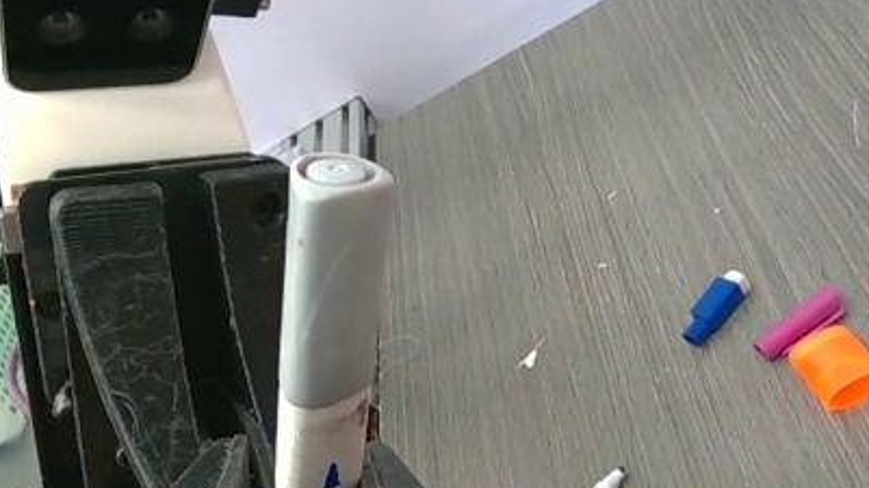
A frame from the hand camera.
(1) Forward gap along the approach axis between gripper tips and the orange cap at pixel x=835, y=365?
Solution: 14.0 cm more.
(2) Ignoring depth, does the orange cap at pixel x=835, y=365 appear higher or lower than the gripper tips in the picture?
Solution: The orange cap at pixel x=835, y=365 is higher in the picture.
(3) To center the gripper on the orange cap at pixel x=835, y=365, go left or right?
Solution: Going by the photo, right.
